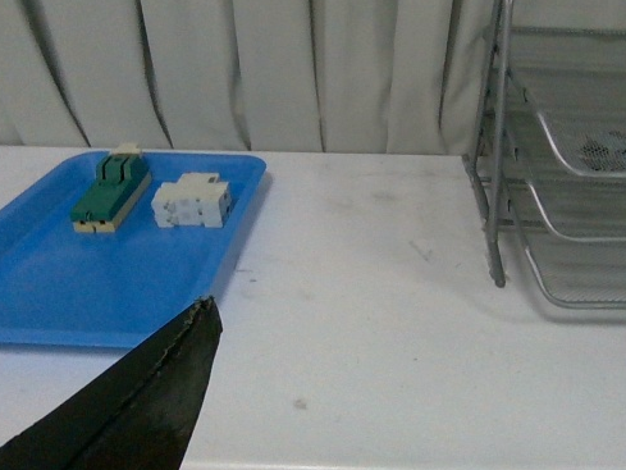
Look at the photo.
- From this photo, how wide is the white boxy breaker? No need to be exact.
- ~85 mm
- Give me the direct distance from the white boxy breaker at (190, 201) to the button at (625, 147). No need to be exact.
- ~439 mm
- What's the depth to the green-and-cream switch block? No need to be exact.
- ~590 mm
